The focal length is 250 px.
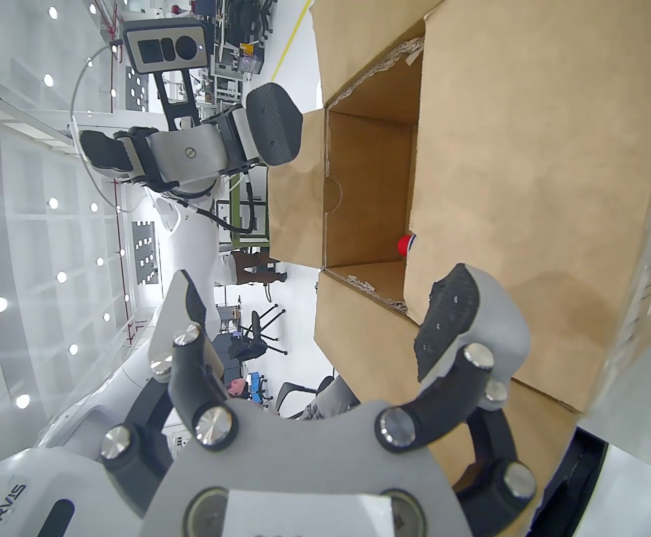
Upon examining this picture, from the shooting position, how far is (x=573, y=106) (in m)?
0.099

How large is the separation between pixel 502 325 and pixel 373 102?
1.083ft

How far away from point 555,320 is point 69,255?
659.5 centimetres

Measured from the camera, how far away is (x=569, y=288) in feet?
0.359

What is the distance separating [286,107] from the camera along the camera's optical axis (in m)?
0.183

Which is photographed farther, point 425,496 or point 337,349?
point 337,349

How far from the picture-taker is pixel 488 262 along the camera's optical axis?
0.141 meters

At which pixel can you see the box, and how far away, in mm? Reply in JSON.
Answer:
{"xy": [509, 151], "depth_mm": 127}

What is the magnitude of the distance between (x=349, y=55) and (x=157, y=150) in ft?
0.732

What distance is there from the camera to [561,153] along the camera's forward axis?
0.107 meters

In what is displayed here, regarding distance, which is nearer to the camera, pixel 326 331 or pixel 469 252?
pixel 469 252

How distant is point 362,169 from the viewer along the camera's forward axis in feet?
1.270

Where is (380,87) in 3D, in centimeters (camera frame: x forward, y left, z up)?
(27.2, -6.7, 20.2)

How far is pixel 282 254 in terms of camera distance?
479 millimetres

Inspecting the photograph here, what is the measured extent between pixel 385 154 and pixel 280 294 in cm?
323.0

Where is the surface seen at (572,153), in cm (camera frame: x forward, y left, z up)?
(10.2, -11.7, 5.0)

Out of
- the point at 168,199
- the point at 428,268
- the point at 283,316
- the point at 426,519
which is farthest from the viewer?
the point at 283,316

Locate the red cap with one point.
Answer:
[405, 245]

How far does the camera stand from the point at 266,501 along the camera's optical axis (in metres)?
0.045
